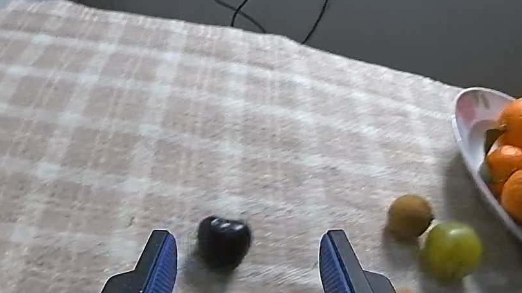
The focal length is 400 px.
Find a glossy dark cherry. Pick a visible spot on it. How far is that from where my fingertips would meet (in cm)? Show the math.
Where the fingertips would meet: at (248, 242), depth: about 13.1 cm
Glossy dark cherry: at (224, 240), depth: about 16.9 cm
Forward = object depth - fingertip depth = 16.9 - 13.1 = 3.8 cm
Right of the fingertips: about -1.0 cm
Down from the fingertips: about 1.0 cm
Total distance = sqrt(forward^2 + right^2 + down^2) = sqrt(3.8^2 + (-1.0)^2 + 1.0^2) = 4.1 cm
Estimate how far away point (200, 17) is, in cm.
58.3
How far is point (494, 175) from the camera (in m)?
0.23
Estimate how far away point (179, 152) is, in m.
0.22
